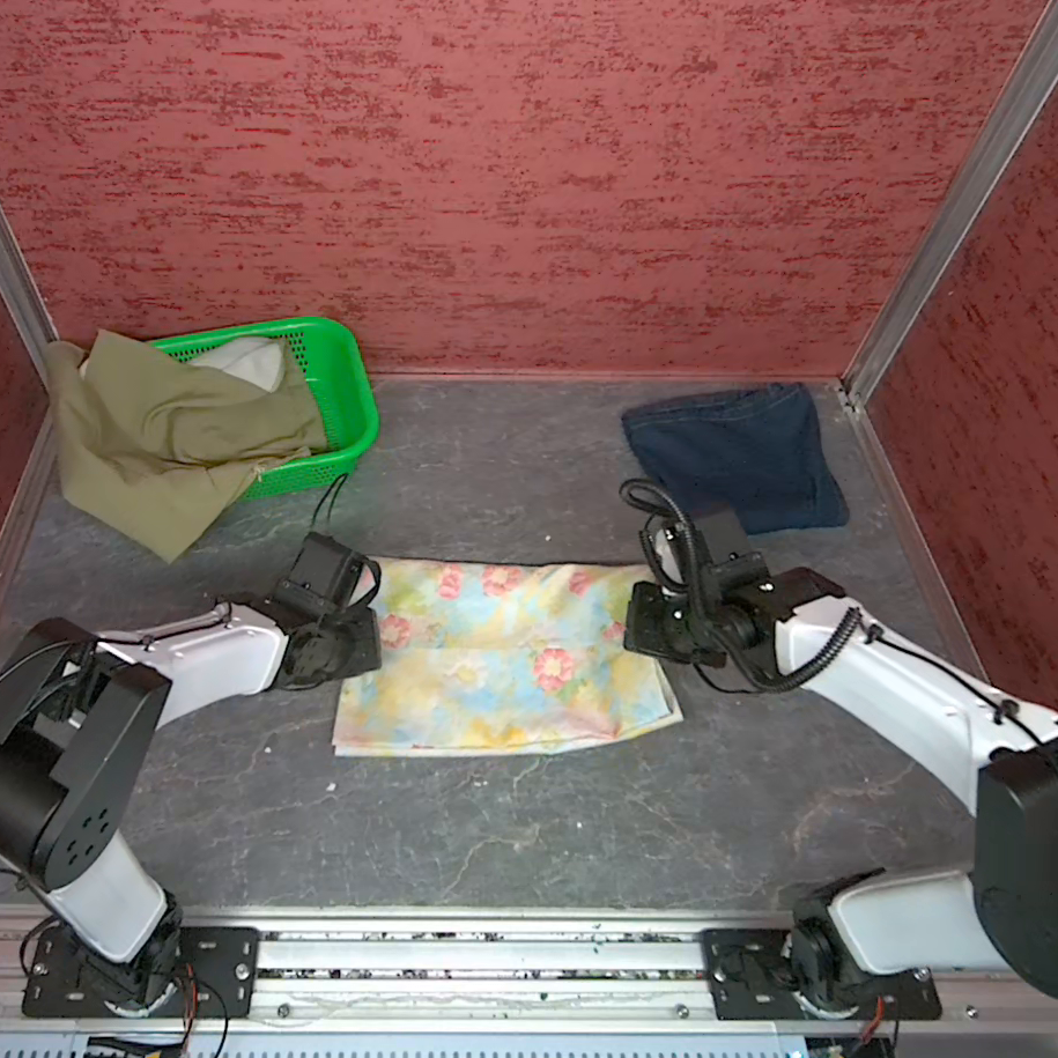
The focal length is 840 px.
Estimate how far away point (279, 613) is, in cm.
70.4
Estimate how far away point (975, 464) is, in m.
1.034
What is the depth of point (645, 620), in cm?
80.4
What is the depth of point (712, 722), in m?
0.913
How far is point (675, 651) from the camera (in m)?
0.803
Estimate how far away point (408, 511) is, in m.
1.077
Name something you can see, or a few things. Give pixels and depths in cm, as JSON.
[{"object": "blue denim skirt", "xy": [777, 453], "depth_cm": 111.0}, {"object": "olive green skirt", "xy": [156, 444], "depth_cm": 114.1}]
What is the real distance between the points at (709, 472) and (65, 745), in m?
0.859
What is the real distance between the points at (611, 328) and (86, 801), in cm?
95.2
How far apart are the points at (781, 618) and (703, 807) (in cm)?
34.0
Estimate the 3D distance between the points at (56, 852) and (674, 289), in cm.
98.7
